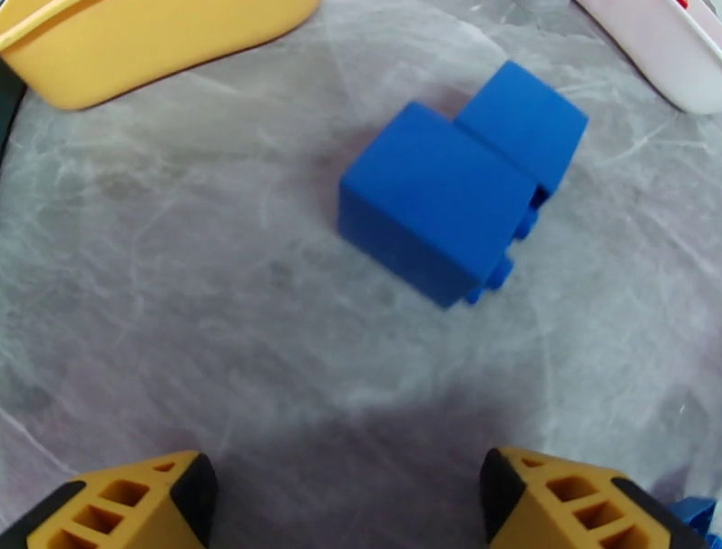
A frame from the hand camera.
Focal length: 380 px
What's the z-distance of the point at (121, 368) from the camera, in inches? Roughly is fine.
approx. 4 in
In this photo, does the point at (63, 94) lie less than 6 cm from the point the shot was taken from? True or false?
false
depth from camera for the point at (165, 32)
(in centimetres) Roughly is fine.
approx. 10 cm
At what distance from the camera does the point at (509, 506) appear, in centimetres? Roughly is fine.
approx. 7 cm
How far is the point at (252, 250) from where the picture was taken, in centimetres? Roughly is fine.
approx. 11 cm
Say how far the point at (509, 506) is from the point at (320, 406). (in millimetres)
approx. 56 mm
